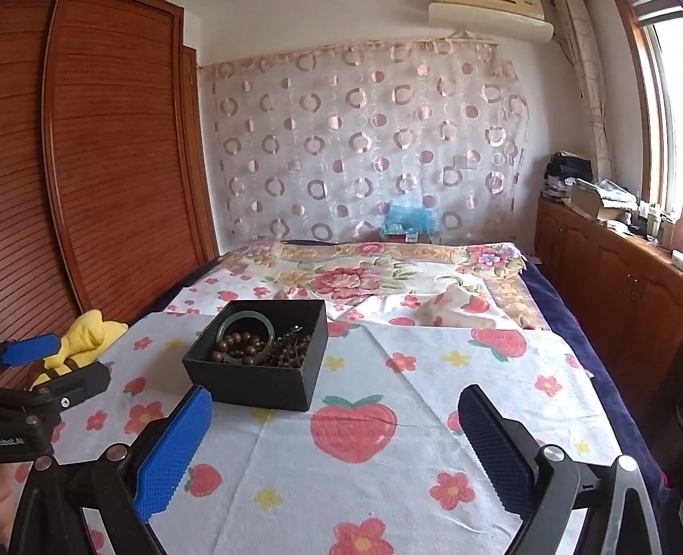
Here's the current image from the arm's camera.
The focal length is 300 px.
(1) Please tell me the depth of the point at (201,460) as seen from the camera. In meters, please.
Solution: Approximately 0.216 m.
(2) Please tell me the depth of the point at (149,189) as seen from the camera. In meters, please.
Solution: Approximately 1.006 m.
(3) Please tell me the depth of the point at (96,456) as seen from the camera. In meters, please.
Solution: Approximately 0.196 m.
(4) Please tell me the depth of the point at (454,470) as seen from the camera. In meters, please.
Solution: Approximately 0.197 m.
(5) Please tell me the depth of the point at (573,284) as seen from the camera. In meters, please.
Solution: Approximately 1.395 m.
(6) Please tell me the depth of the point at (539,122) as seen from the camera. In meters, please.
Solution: Approximately 1.606 m.
